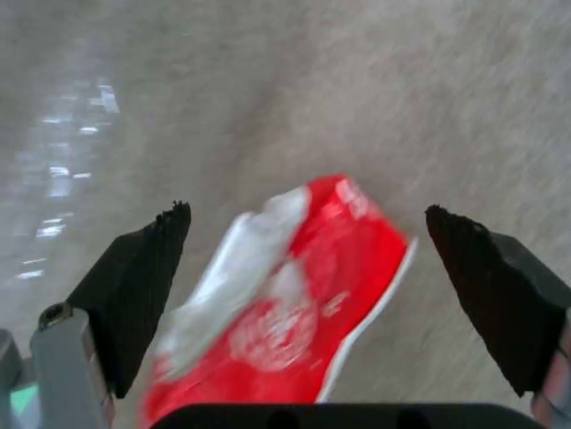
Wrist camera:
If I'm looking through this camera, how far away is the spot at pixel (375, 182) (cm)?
20.7 cm
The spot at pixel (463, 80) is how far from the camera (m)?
0.213 m
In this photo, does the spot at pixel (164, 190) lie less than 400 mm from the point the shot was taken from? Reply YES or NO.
YES
